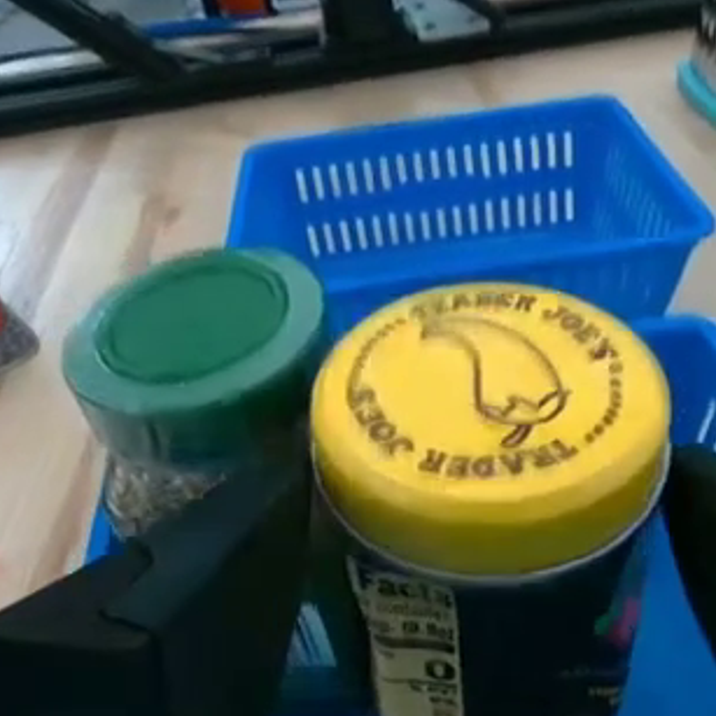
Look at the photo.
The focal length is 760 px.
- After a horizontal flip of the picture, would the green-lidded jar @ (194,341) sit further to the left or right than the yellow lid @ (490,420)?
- Right.
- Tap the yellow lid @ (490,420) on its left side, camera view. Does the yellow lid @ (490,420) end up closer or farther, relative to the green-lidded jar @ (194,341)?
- Farther.
